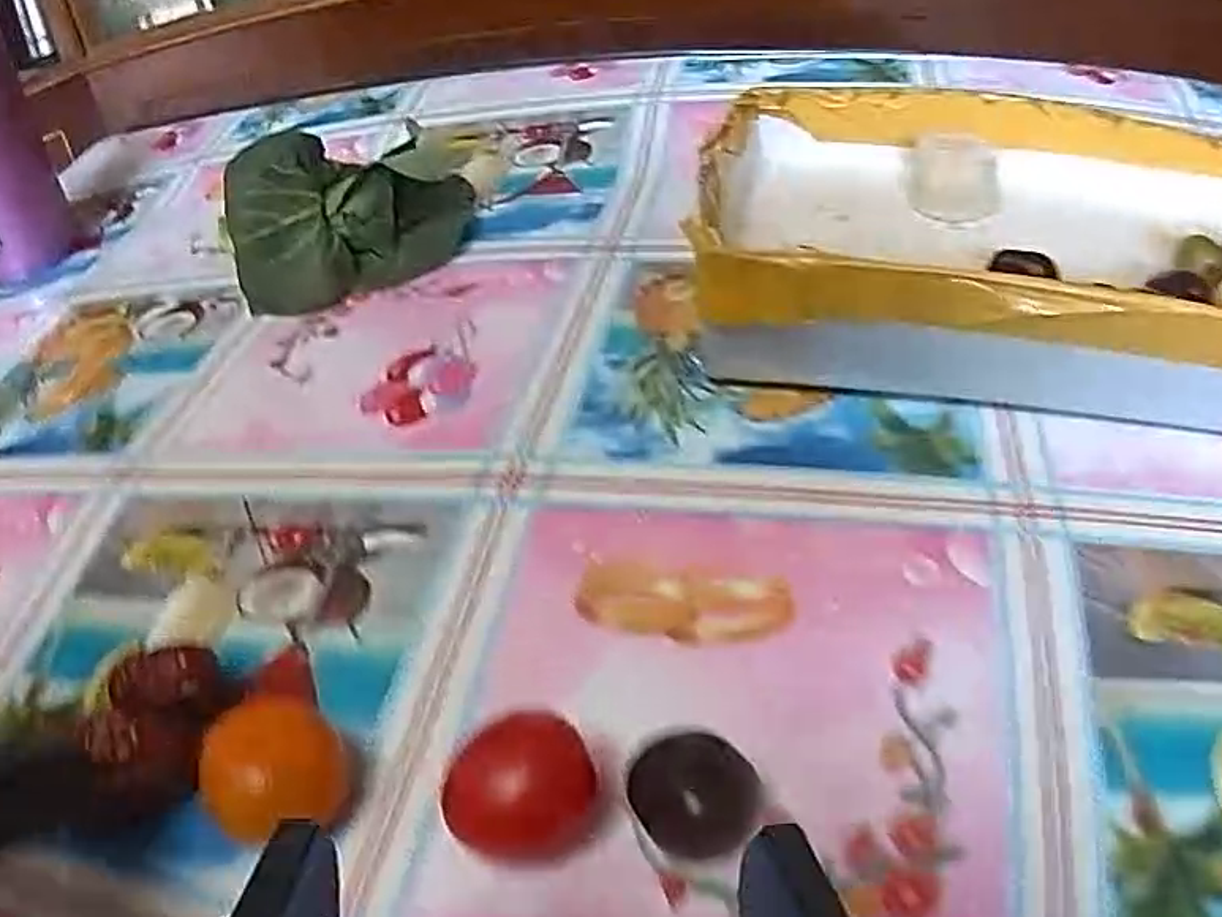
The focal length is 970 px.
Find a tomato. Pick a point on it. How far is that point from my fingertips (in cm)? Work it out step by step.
Where the fingertips would meet: pixel (540, 855), depth ≈ 12.9 cm
Tomato: pixel (525, 784), depth ≈ 18.5 cm
Forward = object depth - fingertip depth = 18.5 - 12.9 = 5.6 cm
Right of the fingertips ≈ -0.2 cm
Down from the fingertips ≈ 0.2 cm
Distance = √(forward² + right² + down²) = √(5.6² + (-0.2)² + 0.2²) = 5.6 cm
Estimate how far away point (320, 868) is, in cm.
11.2
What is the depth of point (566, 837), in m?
0.191
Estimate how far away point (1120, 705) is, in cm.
19.3
